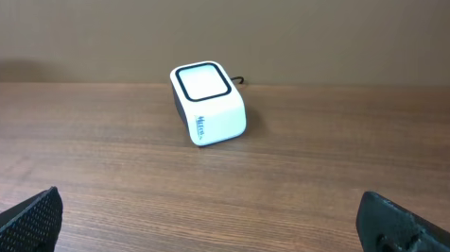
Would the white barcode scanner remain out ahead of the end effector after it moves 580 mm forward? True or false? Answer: false
